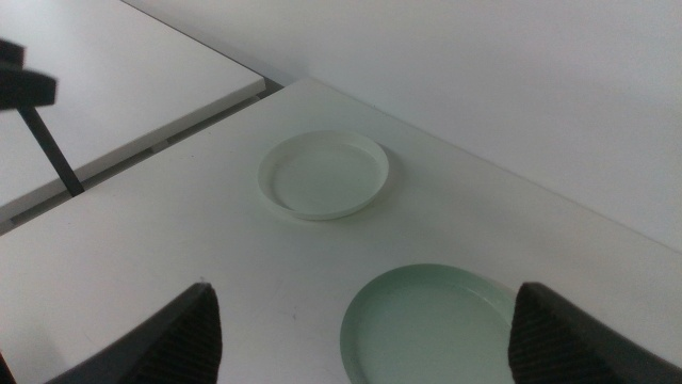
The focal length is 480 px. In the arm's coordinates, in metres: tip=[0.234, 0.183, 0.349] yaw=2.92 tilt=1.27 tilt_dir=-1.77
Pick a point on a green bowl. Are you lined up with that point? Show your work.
Green bowl: at (437, 320)
Spot straight below the gripper: below the image
Error right in the image ~ 0.074 m
Error up in the image ~ 0.247 m
Image right, in the arm's axes = (cos(yaw), sin(yaw)) = (cos(2.92), sin(2.92)) = (-0.976, 0.220)
Image up, in the arm's axes = (-sin(yaw), cos(yaw)) = (-0.220, -0.976)
Move = error right * image right + error up * image up = 0.074 * (-0.976, 0.220) + 0.247 * (-0.220, -0.976) = (-0.127, -0.225) m
Target = tip + move = (0.234, 0.183) + (-0.127, -0.225) = (0.107, -0.042) m
Distance to move = sqrt((-0.127)**2 + (-0.225)**2) = 0.258 m
Lined up (within 0.02 m)? 0.258 >= 0.02, so no
